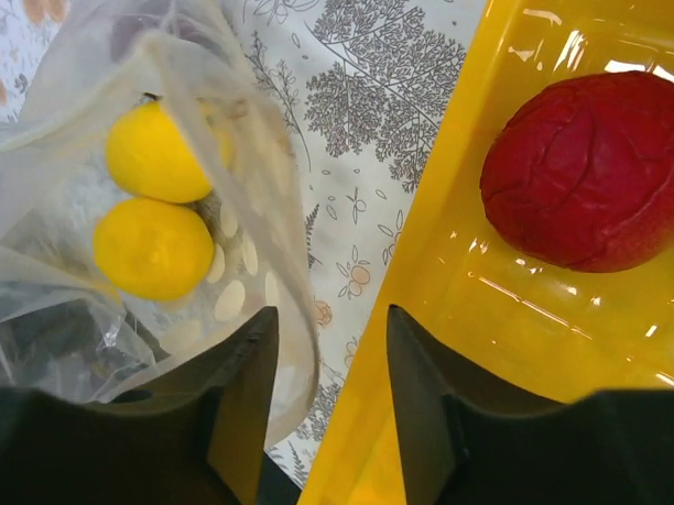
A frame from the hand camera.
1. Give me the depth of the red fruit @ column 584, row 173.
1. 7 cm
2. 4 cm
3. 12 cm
3
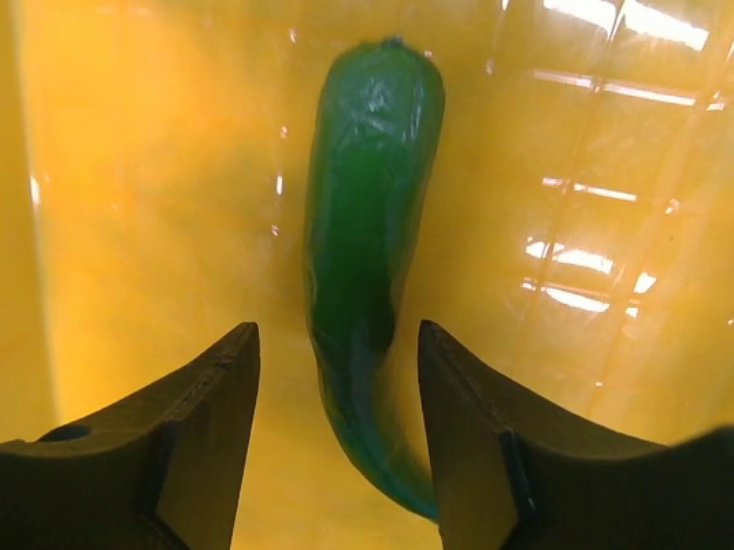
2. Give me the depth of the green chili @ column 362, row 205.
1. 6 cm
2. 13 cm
2
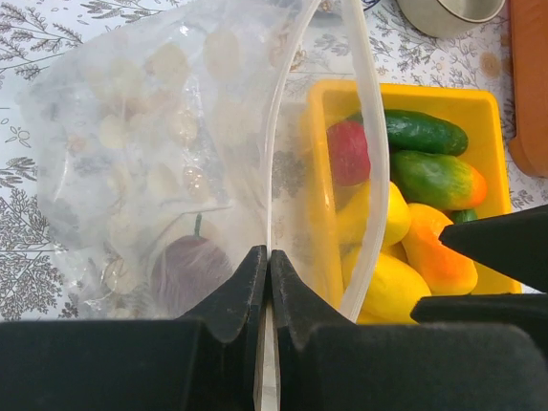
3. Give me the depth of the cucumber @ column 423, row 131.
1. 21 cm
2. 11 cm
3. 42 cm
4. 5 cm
3
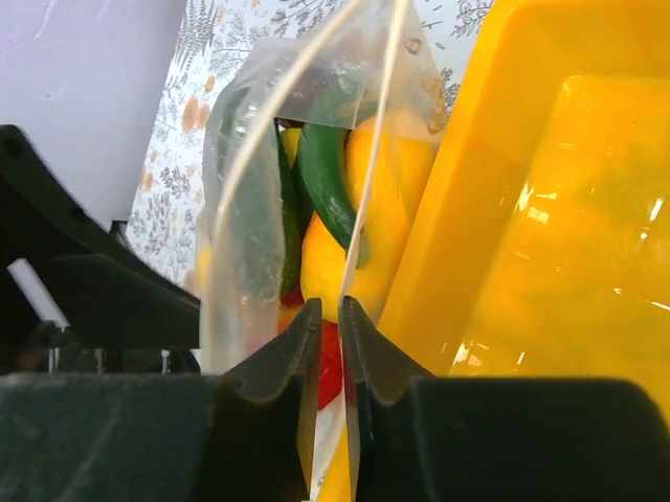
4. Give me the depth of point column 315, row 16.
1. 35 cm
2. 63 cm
1
